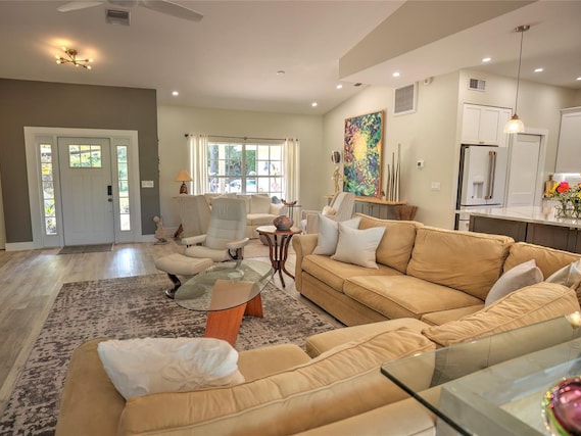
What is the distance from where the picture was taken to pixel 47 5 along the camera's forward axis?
12.5 feet

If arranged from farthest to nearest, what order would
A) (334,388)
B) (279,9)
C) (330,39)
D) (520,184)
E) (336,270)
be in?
(520,184), (330,39), (279,9), (336,270), (334,388)

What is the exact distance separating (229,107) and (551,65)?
594 centimetres

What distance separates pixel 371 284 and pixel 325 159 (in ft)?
21.4

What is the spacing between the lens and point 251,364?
160 centimetres

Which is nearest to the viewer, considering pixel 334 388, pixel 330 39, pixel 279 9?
pixel 334 388

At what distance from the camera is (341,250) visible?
3432 mm

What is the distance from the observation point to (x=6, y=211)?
588 cm

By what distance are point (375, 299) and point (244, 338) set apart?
1088 millimetres

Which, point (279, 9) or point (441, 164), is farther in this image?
point (441, 164)

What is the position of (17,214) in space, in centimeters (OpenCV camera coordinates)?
(-461, -5, 595)

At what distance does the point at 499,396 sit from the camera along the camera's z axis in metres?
0.88

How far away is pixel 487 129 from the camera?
537 centimetres

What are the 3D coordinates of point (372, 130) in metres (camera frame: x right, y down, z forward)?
(1.63, -1.74, 6.94)

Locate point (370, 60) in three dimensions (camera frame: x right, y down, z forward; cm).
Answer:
(113, -223, 496)

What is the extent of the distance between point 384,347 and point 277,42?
15.7 ft

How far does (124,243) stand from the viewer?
654 cm

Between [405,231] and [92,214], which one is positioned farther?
[92,214]

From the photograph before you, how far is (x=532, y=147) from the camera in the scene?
19.4 ft

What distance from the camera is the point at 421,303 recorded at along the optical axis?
2.35m

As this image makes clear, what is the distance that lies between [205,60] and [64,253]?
3.83 m

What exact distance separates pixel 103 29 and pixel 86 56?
0.96 metres

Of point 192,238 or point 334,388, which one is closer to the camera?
point 334,388
